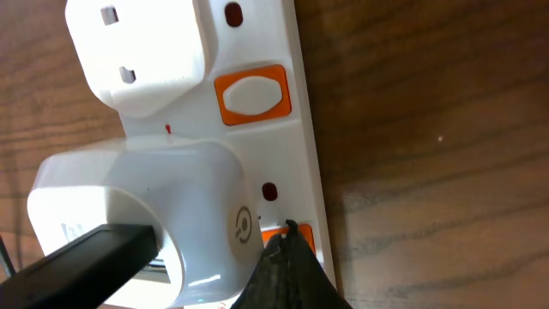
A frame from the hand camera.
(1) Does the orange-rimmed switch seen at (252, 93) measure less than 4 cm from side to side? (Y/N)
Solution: Y
